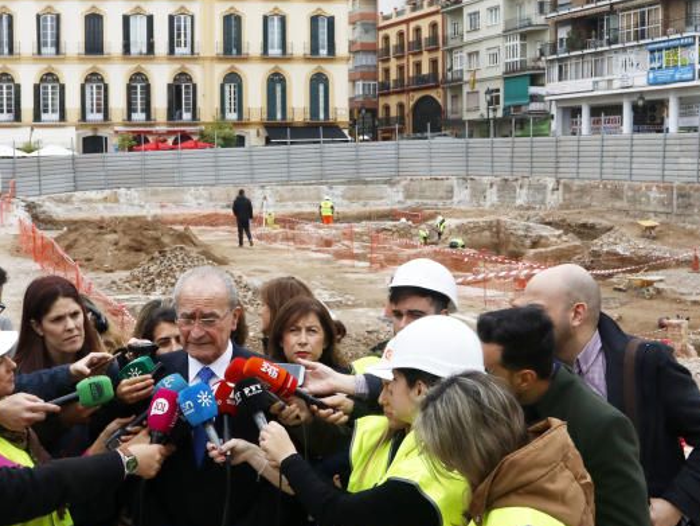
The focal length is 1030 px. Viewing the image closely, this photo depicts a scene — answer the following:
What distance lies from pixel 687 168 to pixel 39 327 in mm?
35318

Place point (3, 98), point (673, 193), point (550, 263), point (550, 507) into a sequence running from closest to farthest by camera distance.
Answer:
point (550, 507) → point (550, 263) → point (673, 193) → point (3, 98)

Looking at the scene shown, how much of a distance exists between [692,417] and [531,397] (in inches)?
33.1

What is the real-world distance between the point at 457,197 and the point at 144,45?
24.8m

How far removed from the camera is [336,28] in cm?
6458

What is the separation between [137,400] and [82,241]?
87.9 feet

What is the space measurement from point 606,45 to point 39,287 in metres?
57.2

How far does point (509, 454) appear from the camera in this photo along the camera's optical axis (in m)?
2.76

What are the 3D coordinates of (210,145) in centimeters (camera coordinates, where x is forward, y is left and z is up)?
(5725, 785, 657)

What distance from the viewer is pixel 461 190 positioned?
155 ft

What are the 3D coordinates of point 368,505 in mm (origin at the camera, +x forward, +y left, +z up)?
(3002, -52, -697)

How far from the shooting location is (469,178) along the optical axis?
155 feet

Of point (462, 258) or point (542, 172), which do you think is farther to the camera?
point (542, 172)

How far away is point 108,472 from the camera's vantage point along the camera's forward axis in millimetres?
3200

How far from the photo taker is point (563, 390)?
323 cm

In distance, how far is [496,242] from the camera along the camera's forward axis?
35.8m

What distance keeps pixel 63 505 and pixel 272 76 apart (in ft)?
203

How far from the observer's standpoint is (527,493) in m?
2.69

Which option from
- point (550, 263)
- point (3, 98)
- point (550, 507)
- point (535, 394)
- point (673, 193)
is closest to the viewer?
point (550, 507)

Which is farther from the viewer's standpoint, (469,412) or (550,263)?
(550,263)

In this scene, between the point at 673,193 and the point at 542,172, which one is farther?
the point at 542,172

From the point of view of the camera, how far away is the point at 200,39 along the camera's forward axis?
62432 mm

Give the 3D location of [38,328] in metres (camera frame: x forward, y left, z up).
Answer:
(4.45, 1.37, -0.29)
